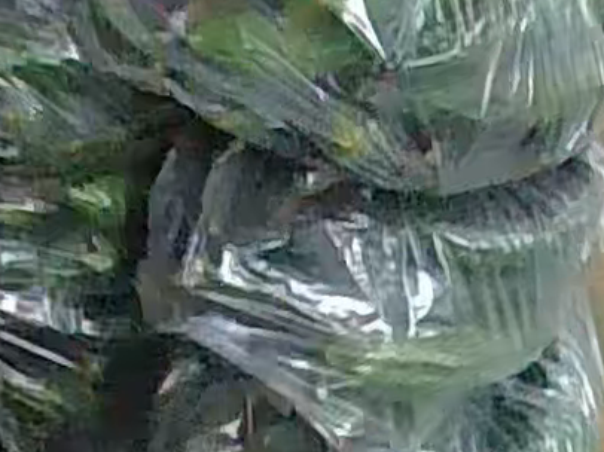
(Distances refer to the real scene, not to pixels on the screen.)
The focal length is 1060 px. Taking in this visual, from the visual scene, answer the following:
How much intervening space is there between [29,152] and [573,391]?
1.214 ft

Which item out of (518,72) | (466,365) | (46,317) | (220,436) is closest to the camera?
(518,72)

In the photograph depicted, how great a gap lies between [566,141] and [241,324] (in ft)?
0.65

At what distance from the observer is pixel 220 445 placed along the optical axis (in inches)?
25.58

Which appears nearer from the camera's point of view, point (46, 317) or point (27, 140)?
point (27, 140)

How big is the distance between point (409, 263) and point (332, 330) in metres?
0.06

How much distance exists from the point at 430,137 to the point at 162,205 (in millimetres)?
190

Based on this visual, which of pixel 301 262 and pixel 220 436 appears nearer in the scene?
pixel 301 262

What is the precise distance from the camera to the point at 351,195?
562 mm

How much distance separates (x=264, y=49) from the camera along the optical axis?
50.5cm

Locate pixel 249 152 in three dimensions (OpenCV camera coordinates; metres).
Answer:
(-0.028, -0.039, 0.563)

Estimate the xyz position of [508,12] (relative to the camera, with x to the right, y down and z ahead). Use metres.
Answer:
(0.104, -0.108, 0.525)

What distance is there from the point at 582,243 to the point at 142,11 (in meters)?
0.29

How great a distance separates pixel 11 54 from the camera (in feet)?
2.01

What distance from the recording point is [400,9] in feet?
1.60

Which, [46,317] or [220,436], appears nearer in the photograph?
[220,436]

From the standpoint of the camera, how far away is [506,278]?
587mm

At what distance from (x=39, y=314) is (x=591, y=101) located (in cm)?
39.0

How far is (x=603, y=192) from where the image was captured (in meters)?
0.66

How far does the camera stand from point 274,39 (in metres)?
0.51

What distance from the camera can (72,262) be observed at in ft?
2.30

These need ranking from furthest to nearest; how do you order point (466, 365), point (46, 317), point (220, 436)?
point (46, 317)
point (220, 436)
point (466, 365)

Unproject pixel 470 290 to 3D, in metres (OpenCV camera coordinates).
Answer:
(0.092, 0.035, 0.577)
